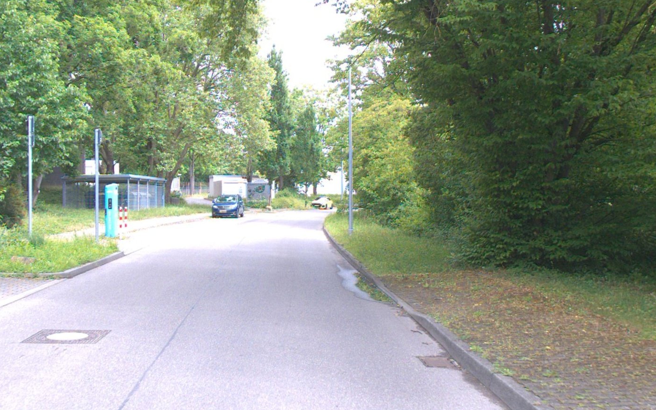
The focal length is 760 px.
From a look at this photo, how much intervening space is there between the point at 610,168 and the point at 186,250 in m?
12.2

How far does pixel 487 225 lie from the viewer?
49.6 feet

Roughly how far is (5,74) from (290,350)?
53.6ft

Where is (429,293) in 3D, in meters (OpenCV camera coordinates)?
(1.60, 1.33, 12.01)

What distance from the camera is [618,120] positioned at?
507 inches

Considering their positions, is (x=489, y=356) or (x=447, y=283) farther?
(x=447, y=283)

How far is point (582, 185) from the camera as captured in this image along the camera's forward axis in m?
15.6

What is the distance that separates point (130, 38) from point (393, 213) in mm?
17785

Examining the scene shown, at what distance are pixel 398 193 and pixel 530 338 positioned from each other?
77.0ft

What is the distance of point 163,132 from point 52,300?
45467 mm

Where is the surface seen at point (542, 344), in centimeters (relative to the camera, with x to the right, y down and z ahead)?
(209, 131, 756)

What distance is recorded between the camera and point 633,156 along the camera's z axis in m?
12.3

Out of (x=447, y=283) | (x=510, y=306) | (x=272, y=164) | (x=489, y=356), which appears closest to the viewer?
(x=489, y=356)

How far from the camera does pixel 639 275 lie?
13349mm

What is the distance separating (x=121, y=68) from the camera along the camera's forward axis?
118 ft

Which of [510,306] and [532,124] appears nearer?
[510,306]

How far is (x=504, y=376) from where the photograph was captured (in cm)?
632

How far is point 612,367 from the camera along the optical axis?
21.2 ft

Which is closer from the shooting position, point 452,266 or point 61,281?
point 61,281

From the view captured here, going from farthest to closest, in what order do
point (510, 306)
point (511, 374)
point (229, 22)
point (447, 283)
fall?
point (229, 22) > point (447, 283) > point (510, 306) > point (511, 374)

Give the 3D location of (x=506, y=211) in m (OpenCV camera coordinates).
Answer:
(3.30, 0.11, 14.24)

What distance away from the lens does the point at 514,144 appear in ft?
44.5

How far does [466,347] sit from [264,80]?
174 ft
